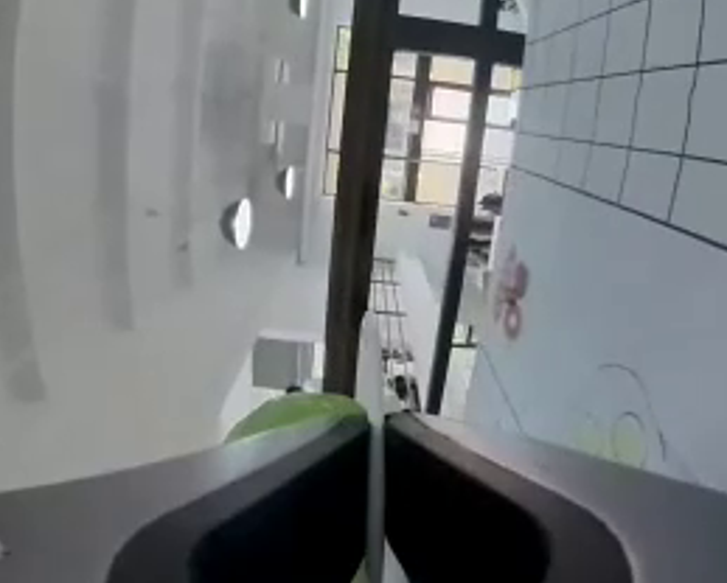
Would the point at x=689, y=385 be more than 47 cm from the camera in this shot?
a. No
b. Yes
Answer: a
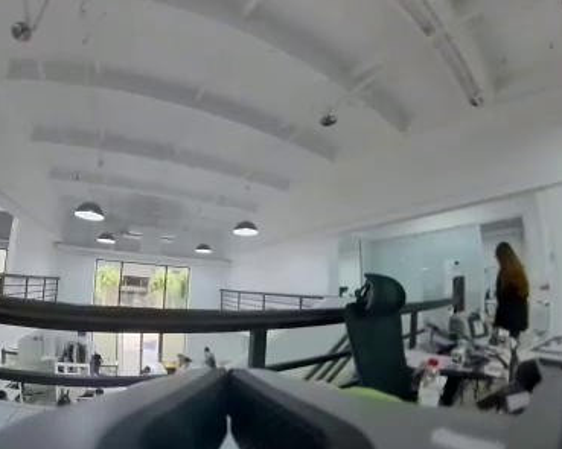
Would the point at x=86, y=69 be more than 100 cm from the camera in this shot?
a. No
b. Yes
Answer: b
